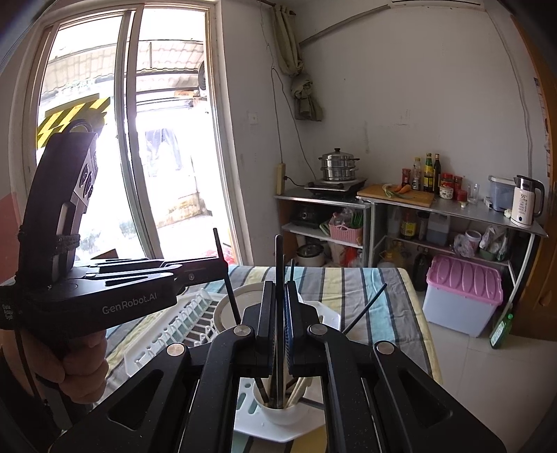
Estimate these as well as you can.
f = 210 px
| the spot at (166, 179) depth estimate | 2.54 metres |
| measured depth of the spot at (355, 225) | 1.28 metres |
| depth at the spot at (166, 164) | 2.54 metres |
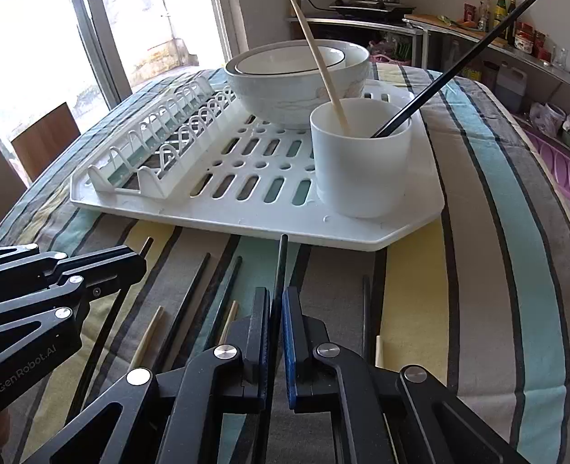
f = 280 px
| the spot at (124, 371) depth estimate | 0.14 metres |
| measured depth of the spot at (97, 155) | 0.30 metres |
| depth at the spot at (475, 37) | 0.67 metres |
